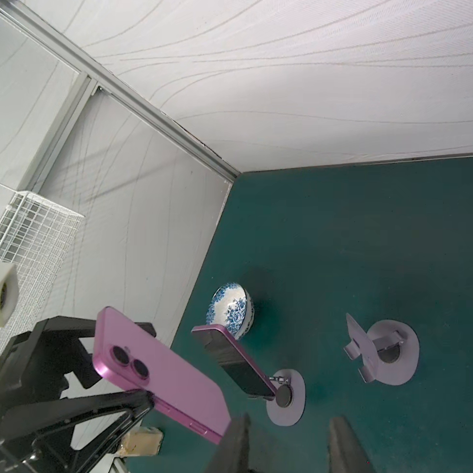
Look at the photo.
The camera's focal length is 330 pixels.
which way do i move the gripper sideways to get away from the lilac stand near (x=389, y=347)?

Left

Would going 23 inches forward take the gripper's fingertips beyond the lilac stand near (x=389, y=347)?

Yes

